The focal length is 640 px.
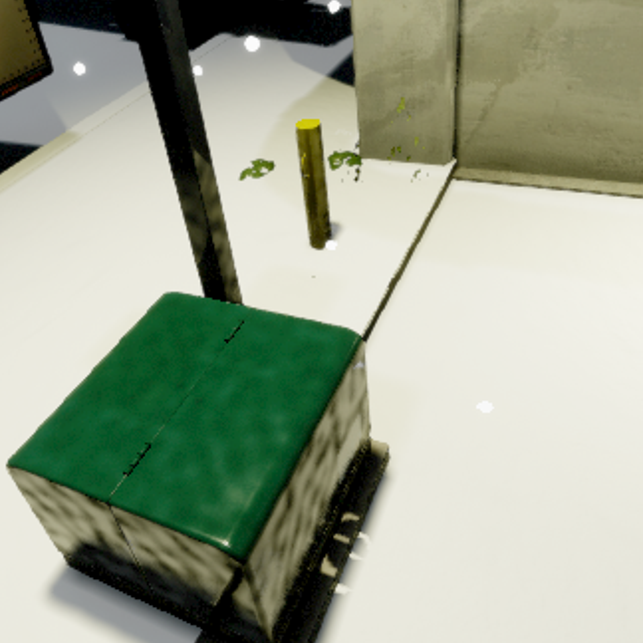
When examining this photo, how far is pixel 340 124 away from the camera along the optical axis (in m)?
7.80

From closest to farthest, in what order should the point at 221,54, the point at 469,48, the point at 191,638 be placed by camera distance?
1. the point at 191,638
2. the point at 469,48
3. the point at 221,54

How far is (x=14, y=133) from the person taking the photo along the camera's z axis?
941 centimetres

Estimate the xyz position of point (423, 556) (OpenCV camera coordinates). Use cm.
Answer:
(55, 129, 363)

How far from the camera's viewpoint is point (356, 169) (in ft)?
21.5

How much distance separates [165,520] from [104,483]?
1.22 feet

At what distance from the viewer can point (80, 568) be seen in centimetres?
350

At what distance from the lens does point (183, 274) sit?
5.64 m

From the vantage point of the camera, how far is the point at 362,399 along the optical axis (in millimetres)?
3606

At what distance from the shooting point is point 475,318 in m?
5.08

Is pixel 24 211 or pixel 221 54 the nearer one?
pixel 24 211

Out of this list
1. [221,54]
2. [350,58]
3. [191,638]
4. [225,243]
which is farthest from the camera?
[221,54]

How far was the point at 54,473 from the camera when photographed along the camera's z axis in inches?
112

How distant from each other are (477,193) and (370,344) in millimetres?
2472

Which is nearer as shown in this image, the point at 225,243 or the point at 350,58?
the point at 225,243

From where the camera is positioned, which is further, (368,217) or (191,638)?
(368,217)

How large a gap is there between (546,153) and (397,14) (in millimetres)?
2023

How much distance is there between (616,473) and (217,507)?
8.27ft

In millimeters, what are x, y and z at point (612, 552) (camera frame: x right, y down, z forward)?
(1547, 1227, 3580)

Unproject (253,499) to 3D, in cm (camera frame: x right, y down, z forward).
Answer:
(-29, 73, 268)

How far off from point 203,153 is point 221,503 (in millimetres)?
1930

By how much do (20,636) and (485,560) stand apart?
249 centimetres

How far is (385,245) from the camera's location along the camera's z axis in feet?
18.7
